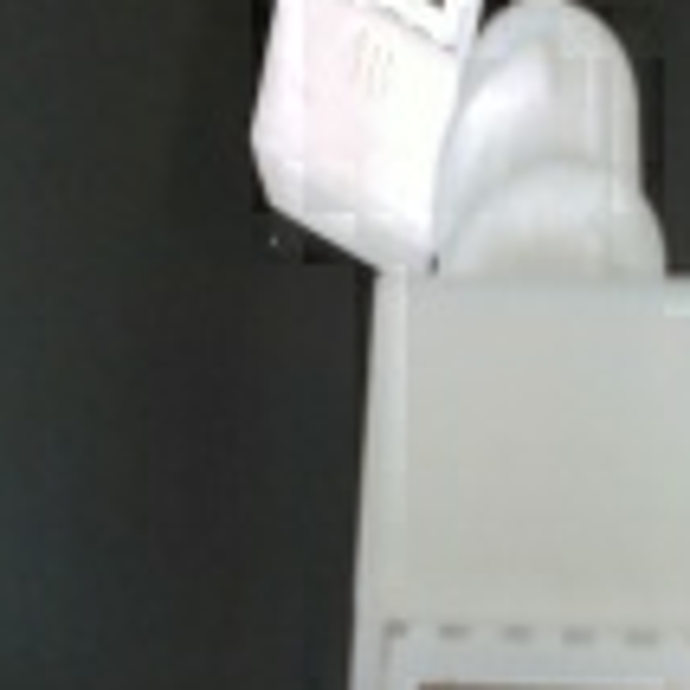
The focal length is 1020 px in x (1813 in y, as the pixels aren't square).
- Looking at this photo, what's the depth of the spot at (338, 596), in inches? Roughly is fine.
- Looks like 7 in.
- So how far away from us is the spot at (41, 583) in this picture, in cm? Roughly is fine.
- Approximately 19 cm.
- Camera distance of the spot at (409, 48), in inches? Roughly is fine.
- Somewhere near 6 in.
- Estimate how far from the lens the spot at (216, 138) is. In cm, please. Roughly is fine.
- Maybe 19 cm.
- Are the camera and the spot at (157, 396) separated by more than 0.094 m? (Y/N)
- Y
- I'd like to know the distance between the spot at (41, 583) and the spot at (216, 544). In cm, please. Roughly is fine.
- It comes to 3 cm.
